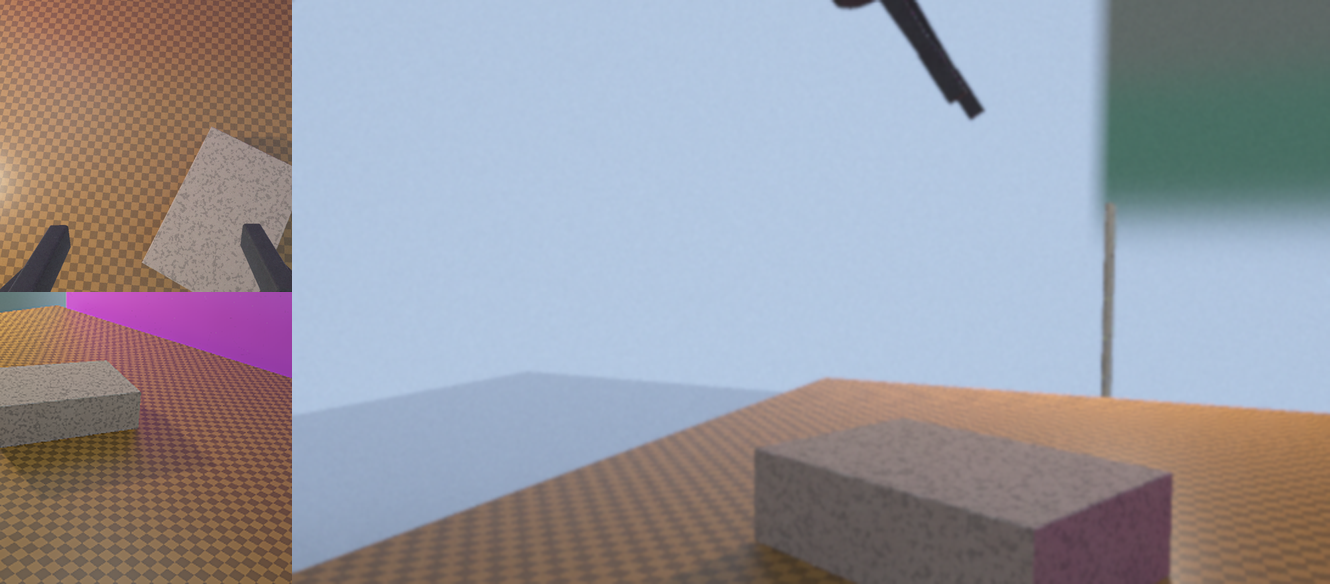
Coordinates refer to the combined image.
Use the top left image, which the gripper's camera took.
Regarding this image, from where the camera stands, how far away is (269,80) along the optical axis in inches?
16.64

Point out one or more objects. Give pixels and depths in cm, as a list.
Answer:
- box (219, 214): 32.2 cm

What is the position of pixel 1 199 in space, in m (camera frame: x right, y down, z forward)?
(-0.213, 0.080, 0.407)

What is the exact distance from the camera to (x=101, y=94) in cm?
43.8

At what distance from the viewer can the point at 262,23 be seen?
0.450 meters

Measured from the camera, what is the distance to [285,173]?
0.328 meters

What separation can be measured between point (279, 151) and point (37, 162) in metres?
0.372

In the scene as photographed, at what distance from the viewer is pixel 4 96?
0.450m

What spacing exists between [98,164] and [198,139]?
0.159m

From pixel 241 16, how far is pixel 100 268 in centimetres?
46.9

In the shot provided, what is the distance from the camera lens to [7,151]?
0.426 metres

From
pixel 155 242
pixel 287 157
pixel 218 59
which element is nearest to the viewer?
pixel 155 242

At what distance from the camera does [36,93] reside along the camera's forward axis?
0.447 meters

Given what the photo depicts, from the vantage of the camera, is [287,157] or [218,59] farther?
[218,59]

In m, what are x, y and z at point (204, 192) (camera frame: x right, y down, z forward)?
(0.075, 0.059, 0.330)

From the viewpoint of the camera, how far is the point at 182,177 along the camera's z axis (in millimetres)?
395

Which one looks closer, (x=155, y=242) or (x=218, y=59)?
(x=155, y=242)

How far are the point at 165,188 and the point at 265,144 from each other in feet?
0.554
